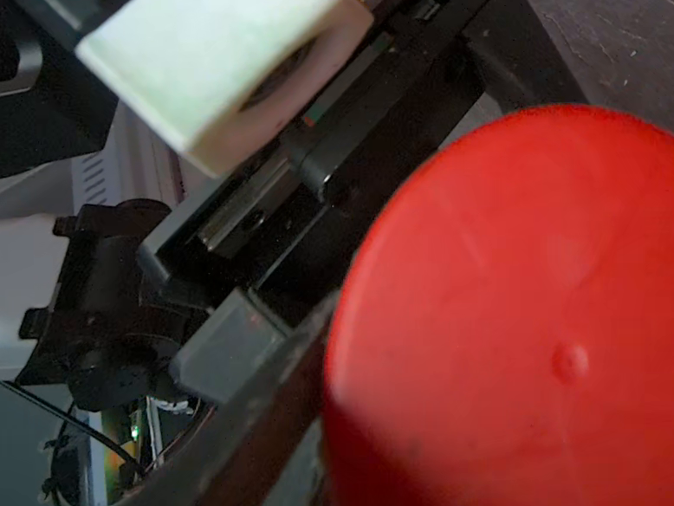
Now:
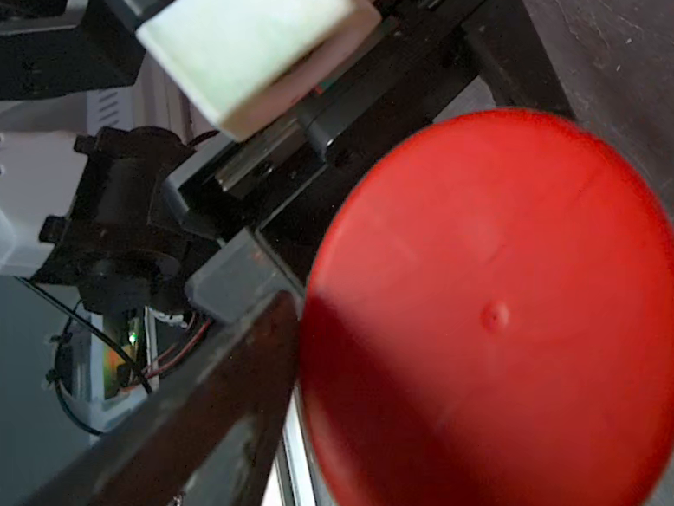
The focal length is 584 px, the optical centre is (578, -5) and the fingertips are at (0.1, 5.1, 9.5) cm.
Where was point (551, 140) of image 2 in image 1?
[599, 133]
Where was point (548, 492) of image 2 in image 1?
out of view
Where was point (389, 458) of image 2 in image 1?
out of view
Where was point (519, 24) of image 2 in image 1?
[526, 25]
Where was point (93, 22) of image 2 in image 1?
[48, 81]
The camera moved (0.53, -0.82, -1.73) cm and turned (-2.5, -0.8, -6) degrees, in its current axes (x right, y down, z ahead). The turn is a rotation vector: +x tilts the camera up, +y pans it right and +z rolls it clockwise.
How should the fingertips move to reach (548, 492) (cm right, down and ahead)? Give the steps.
Match in image 1: out of view, so can't triangulate
Depth ~ 8.3 cm
Right of the camera ~ -0.4 cm
Down from the camera ~ 6.6 cm
From the fingertips = (right, down, depth) - fingertips = (-0.4, 6.6, 8.3) - (0.1, 5.1, 9.5) = (-0.5, 1.5, -1.2) cm
Is that point where the fingertips would close? yes
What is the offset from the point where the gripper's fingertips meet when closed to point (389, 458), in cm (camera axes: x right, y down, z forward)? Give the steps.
Match in image 1: out of view, so can't triangulate
Depth ~ 8.5 cm
Right of the camera ~ -2.8 cm
Down from the camera ~ 6.3 cm
From the fingertips = (right, down, depth) - fingertips = (-2.8, 6.3, 8.5) - (0.1, 5.1, 9.5) = (-2.9, 1.2, -1.0) cm
Is that point where the fingertips would close? maybe
